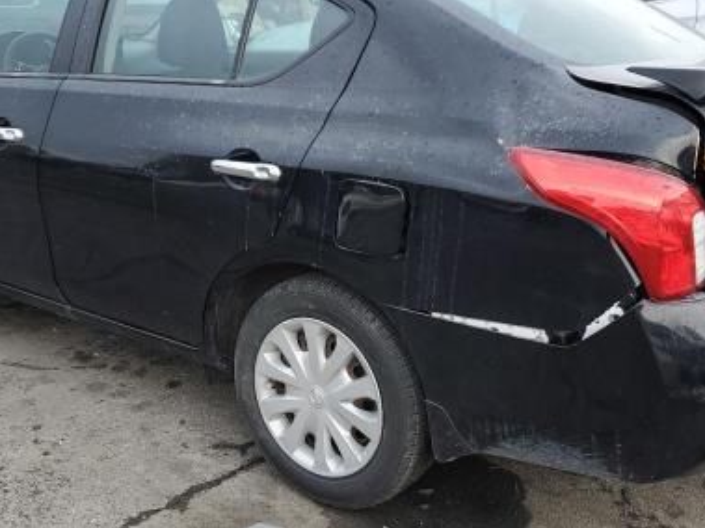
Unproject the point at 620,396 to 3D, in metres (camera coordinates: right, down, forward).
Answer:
(0.61, 0.30, 2.19)

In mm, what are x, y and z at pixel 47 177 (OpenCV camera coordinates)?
(-1035, -293, 3296)

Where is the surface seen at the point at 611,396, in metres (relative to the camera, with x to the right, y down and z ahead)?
(0.59, 0.30, 2.21)

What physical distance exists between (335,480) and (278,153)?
3.12ft

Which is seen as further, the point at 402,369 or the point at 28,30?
the point at 28,30

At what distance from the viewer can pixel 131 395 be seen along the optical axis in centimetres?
360

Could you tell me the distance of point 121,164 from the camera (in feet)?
10.0

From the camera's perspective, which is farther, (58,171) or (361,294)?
(58,171)

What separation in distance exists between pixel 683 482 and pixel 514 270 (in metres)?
1.22

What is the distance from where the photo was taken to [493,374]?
235 cm

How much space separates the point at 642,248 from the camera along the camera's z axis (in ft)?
6.93

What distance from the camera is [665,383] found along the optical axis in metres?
2.15

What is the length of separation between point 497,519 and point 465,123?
46.7 inches

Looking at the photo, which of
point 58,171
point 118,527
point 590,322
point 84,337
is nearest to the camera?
point 590,322

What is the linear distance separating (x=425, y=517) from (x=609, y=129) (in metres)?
1.27

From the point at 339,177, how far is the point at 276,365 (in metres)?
0.65

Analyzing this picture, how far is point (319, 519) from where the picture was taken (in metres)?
2.80

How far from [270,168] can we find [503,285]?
759mm

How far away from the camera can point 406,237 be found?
7.89 ft

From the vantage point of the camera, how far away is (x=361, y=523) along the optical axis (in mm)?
2776

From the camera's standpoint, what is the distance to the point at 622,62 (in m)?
2.59

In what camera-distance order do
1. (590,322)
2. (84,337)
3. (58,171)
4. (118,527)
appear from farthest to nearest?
(84,337) > (58,171) > (118,527) > (590,322)

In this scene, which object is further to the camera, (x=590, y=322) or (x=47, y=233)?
(x=47, y=233)
